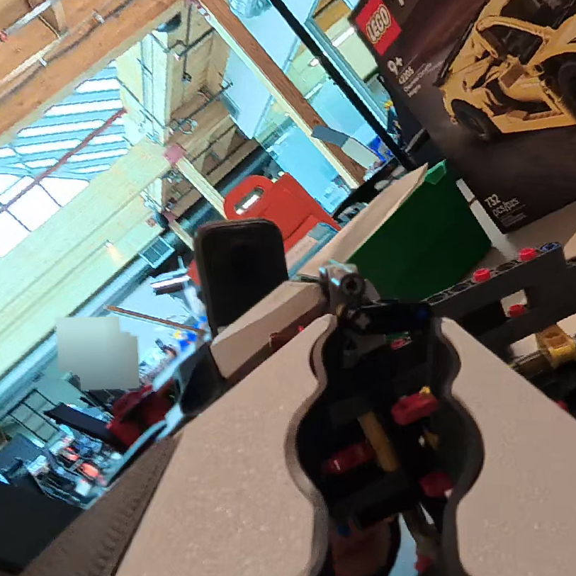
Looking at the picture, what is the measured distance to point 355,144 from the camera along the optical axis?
3.83m

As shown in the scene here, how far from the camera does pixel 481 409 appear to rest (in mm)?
94

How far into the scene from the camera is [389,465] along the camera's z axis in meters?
0.14

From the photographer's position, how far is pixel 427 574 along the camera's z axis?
0.24 m

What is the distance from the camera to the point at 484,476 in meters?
0.08

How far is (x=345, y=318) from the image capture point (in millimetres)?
145

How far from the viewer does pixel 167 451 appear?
94 mm
